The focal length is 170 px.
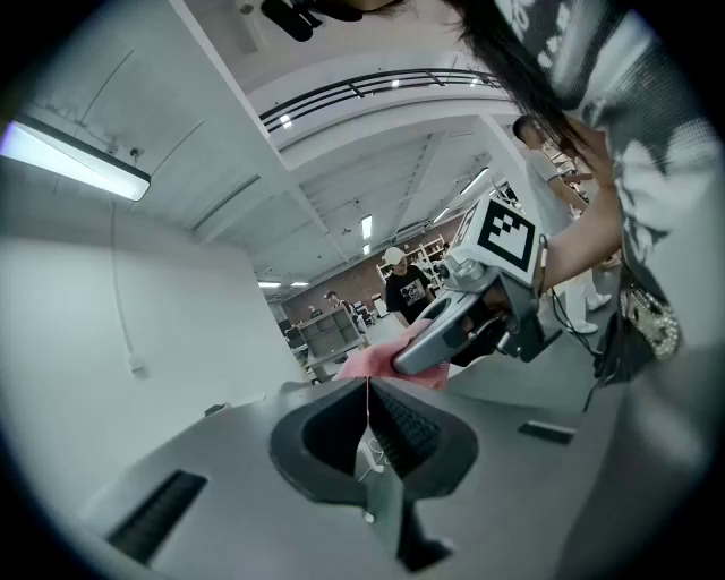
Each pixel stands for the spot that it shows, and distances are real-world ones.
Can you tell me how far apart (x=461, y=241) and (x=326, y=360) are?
8.892 ft

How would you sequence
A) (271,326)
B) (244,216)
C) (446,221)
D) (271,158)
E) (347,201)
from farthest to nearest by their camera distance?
(446,221) → (347,201) → (271,326) → (244,216) → (271,158)

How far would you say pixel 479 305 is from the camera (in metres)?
0.135

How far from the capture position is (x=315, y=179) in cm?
192.8

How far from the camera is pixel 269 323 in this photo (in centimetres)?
230.0

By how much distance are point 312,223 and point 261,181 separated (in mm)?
1493

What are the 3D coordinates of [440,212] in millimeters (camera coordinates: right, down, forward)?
(2064, -2143, 4155)

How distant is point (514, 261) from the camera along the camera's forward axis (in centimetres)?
11.0

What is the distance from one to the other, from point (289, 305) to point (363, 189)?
158.36 inches

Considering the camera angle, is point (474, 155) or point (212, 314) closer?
point (212, 314)

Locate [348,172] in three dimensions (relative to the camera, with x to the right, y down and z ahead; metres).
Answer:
(-0.214, -1.646, 2.080)

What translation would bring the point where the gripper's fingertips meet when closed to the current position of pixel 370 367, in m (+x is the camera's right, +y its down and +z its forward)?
(-0.001, 0.018, 0.042)

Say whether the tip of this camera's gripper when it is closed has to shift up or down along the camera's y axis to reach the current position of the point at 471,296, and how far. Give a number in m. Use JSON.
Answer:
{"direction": "up", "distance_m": 0.049}

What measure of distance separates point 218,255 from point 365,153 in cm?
232.1

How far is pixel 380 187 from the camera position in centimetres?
274.0

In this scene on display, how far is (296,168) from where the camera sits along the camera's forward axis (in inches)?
51.17

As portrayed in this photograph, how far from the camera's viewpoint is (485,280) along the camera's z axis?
0.413ft

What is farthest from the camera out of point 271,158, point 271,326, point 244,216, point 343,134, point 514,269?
point 271,326

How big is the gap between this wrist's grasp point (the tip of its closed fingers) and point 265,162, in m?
1.695

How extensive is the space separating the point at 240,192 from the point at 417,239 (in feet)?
14.091

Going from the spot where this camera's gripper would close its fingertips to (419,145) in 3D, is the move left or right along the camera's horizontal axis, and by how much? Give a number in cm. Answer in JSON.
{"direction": "right", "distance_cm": 81.5}

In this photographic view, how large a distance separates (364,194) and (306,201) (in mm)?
1214

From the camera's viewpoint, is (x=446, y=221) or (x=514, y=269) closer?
(x=514, y=269)

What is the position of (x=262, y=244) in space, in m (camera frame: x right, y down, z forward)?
(-1.800, -0.840, 2.712)

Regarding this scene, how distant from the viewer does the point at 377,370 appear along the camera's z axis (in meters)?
0.156

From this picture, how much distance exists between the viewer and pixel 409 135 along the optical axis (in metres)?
1.729

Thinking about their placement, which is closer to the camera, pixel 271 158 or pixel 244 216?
pixel 271 158
